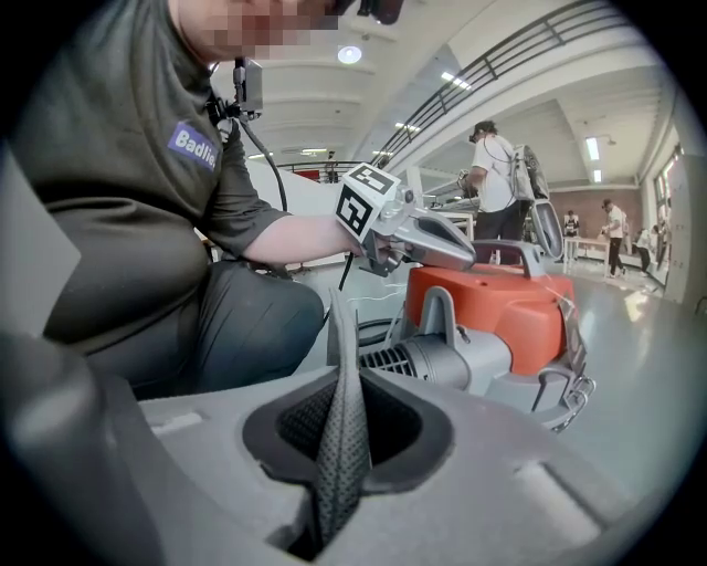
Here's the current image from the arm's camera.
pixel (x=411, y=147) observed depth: 3.027 m
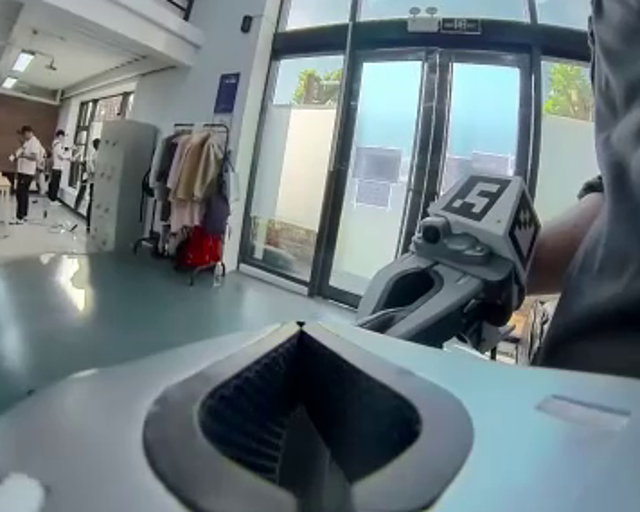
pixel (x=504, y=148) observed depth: 1.775 m
